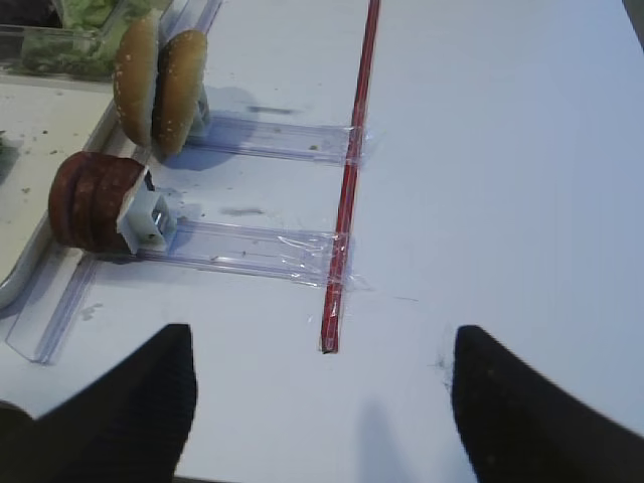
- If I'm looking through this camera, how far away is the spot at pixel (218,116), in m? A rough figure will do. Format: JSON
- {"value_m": 0.41}
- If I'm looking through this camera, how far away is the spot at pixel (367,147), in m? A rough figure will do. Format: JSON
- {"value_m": 0.40}
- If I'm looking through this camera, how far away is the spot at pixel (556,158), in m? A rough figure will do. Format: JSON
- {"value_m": 0.39}
